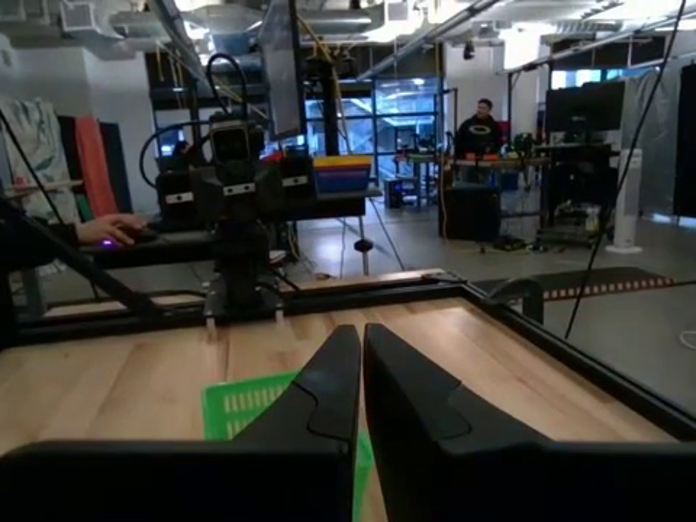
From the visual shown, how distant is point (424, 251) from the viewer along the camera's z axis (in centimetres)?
445.1

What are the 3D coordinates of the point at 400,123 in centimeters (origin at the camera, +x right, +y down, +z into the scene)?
(62.2, -163.7, 569.4)

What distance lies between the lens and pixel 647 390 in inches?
18.63

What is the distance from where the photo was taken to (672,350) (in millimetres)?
2357

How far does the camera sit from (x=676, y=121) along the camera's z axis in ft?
15.532

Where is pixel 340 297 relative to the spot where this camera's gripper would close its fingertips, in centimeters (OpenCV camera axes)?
(-1.8, 4.3, 68.1)

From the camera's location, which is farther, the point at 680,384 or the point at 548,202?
the point at 548,202

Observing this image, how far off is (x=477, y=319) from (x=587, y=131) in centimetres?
437.8

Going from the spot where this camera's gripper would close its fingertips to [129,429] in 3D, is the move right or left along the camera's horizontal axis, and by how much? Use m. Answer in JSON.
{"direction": "left", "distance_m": 0.221}

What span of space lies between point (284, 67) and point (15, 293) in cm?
78.2

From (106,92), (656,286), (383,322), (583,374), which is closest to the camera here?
(583,374)

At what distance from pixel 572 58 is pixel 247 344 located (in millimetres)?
6170

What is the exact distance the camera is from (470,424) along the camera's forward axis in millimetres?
63

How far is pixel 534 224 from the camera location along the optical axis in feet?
16.413

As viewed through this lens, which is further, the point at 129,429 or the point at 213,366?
the point at 213,366

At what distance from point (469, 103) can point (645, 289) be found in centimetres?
331.9

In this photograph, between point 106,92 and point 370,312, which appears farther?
point 106,92

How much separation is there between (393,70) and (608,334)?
13.649ft

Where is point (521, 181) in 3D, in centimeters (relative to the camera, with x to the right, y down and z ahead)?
(188.3, -86.4, 528.3)

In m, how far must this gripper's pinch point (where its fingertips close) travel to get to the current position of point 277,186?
0.486

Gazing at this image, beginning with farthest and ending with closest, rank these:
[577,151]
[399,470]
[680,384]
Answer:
[577,151], [680,384], [399,470]

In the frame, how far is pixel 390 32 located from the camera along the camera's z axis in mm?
5480

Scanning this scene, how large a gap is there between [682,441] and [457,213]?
182.02 inches

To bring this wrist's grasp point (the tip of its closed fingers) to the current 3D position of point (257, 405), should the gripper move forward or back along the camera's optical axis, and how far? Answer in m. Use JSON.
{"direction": "forward", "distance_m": 0.319}

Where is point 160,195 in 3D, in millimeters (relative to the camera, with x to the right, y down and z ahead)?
(-224, -78, 547)

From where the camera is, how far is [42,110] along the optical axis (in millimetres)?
4331

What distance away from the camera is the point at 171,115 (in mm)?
5500
